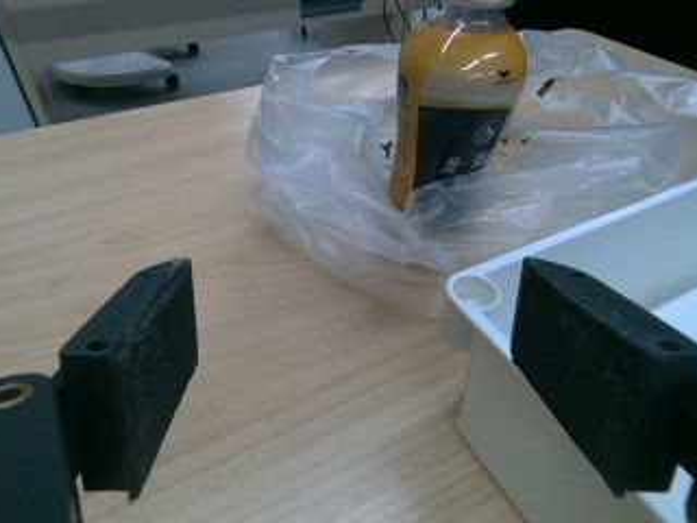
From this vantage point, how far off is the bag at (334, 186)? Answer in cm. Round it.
21 cm.

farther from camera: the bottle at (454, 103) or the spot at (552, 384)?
The bottle at (454, 103).

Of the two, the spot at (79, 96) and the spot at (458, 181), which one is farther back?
The spot at (79, 96).

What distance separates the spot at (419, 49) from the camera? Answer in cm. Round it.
21 cm.

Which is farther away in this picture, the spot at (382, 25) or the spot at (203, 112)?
The spot at (382, 25).

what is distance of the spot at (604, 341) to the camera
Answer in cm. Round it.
8 cm.

